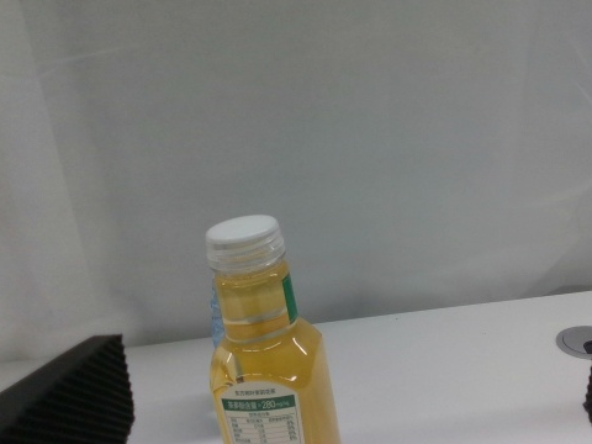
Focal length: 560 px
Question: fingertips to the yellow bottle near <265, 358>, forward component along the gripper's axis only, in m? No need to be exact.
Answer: About 0.15 meters, forward only.

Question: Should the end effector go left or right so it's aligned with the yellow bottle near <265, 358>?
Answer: left

